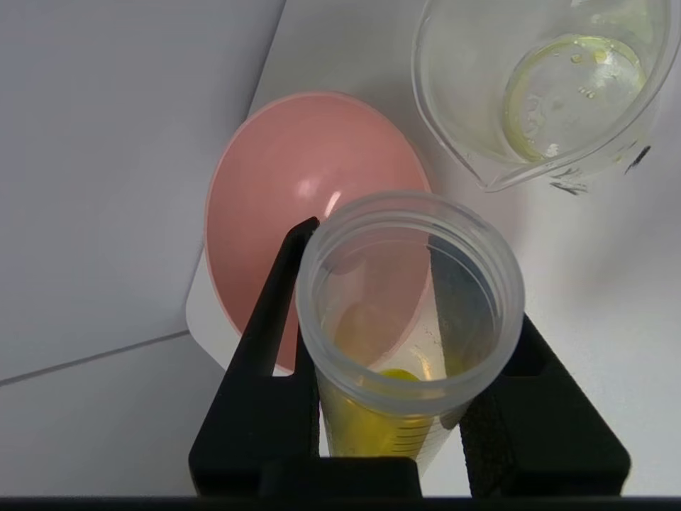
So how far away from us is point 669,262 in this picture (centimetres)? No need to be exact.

22 centimetres

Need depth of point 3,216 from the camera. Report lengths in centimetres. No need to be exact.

25 centimetres

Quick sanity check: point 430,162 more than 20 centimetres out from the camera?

yes

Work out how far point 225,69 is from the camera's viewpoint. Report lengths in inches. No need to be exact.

12 inches

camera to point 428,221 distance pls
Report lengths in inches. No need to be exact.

4 inches

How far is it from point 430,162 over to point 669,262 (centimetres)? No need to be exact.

14 centimetres

